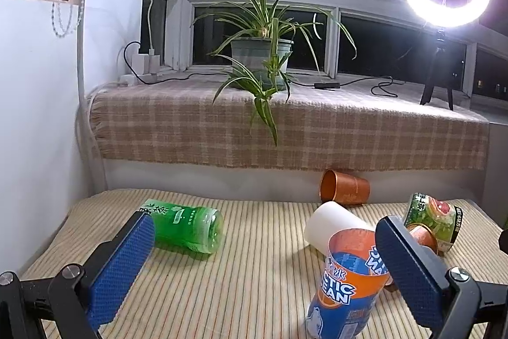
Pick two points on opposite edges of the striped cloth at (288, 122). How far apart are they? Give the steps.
Actual size: about 13.9 cm
Endpoints: (287, 169), (290, 96)
Size in the image = sqrt((290 - 287)^2 + (169 - 96)^2) = 73 px
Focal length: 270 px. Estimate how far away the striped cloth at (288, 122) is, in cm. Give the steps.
Depth = focal length * actual size / size in the image = 270 * 13.9 / 73 = 51.4 cm
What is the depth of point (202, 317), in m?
0.249
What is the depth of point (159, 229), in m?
0.338
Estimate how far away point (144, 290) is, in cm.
27.0
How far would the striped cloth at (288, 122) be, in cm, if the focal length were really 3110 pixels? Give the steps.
Depth = focal length * actual size / size in the image = 3110 * 13.9 / 73 = 592.2 cm
